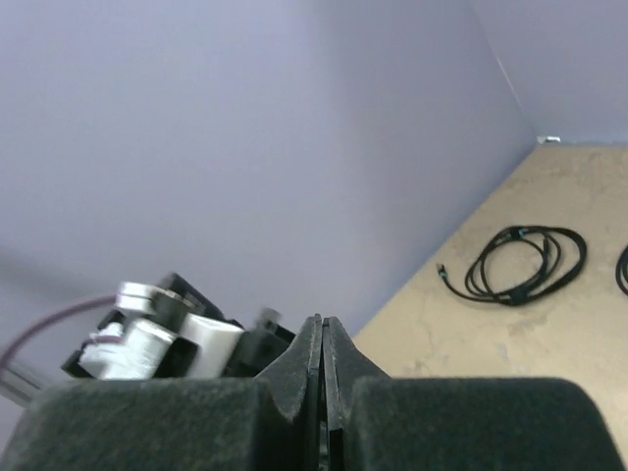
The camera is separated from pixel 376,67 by 30.9 inches.
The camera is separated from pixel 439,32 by 32.1 inches.
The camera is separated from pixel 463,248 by 32.4 inches.
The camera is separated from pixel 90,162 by 25.8 inches.
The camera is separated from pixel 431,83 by 32.7 inches.
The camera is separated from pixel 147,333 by 8.5 inches.
